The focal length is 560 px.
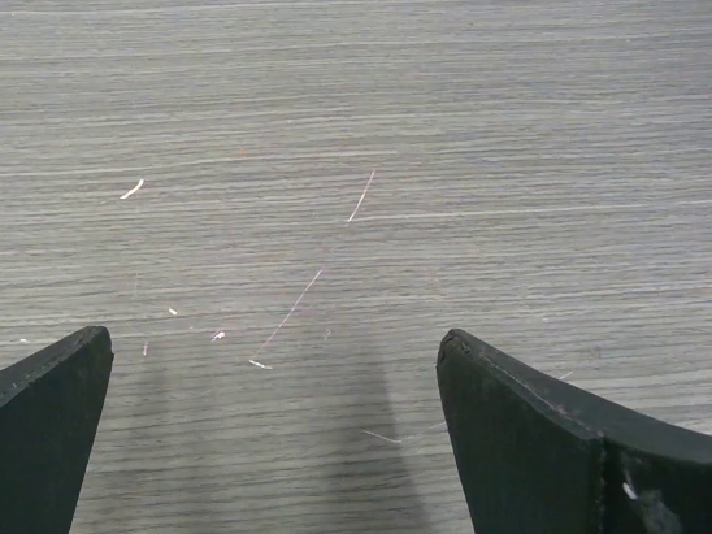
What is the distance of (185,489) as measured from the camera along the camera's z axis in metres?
0.17

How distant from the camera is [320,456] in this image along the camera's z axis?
0.18 meters

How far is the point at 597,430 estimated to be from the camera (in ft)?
0.28

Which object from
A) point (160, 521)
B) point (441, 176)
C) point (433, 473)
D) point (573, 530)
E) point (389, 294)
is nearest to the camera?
point (573, 530)

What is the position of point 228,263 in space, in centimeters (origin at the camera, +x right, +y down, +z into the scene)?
(-4.9, -0.2, 21.0)

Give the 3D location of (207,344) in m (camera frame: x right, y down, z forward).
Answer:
(-0.053, 0.028, 0.194)

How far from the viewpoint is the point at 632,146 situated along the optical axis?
0.874ft

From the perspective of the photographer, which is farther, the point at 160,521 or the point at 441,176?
the point at 441,176

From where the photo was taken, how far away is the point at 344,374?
0.20 m

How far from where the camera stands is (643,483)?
0.07 m

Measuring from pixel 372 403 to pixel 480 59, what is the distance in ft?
0.59

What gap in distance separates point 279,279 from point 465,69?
5.63 inches

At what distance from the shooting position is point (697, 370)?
0.22 metres

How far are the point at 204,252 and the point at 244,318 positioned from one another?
3.2 cm

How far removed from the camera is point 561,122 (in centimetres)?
26.8

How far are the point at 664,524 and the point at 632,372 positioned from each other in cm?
16.0

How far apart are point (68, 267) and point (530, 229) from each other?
18.2 cm

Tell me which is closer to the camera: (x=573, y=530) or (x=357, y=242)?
(x=573, y=530)

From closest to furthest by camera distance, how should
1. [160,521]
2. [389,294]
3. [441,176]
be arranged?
[160,521], [389,294], [441,176]

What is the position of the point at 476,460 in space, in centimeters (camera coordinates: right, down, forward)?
(2.6, 4.2, 12.5)

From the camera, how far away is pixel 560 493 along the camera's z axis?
89 millimetres

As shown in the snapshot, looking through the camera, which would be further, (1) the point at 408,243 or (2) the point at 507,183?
(2) the point at 507,183

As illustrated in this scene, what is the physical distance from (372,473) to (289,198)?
110 millimetres
